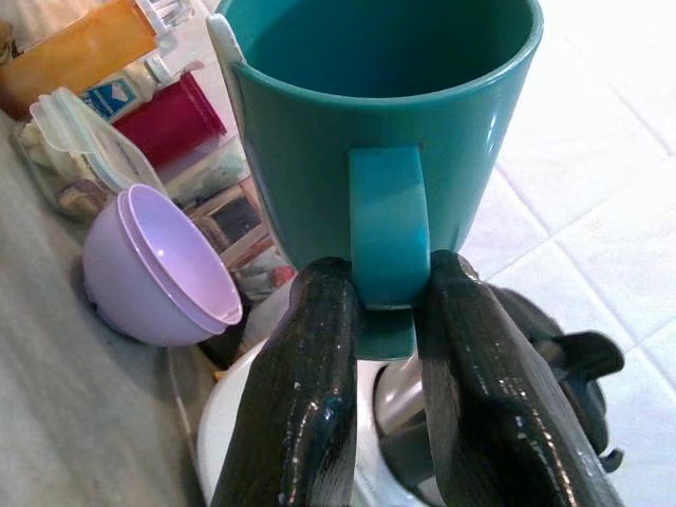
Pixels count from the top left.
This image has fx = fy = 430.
### For the surface at (x=22, y=364) and the surface at (x=532, y=183), whose distance to the camera is larger?
The surface at (x=532, y=183).

### What distance is the surface at (x=453, y=185) from the camera at? Measure in cm.
Around 10.7 cm.

### between the surface at (x=608, y=94) and the surface at (x=312, y=269) which is further from camera
It would be the surface at (x=608, y=94).

### Can you tell how far the surface at (x=614, y=163) is from the camera? Measure in cm.
Roughly 62.6 cm.

